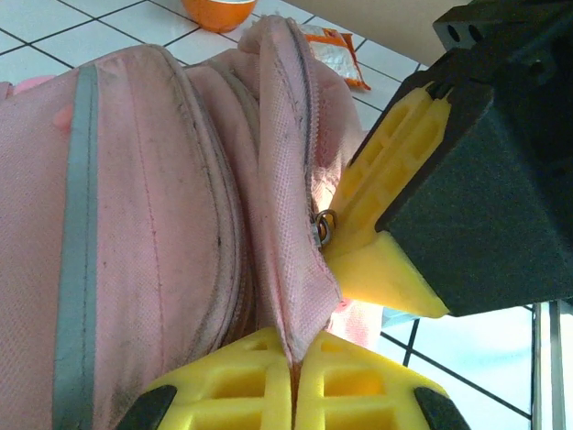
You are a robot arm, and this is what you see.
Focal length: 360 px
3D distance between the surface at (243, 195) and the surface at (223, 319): 0.037 meters
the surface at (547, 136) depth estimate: 0.078 meters
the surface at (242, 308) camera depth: 0.102 meters
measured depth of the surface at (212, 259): 0.103 meters
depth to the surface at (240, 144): 0.120 meters
